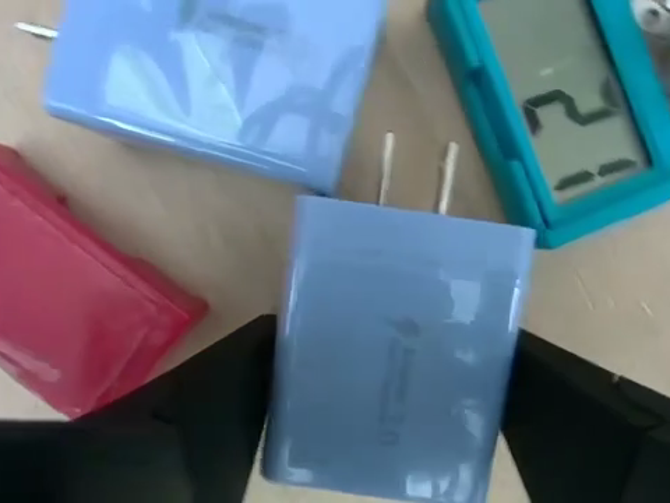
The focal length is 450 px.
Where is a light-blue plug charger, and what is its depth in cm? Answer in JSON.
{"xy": [394, 348], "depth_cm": 8.4}
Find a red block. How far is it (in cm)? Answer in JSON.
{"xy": [24, 273], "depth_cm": 9.2}
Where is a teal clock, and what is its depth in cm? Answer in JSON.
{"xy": [567, 113], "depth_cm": 9.3}
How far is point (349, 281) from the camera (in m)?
0.084
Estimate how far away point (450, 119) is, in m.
0.102
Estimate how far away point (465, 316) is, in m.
0.084
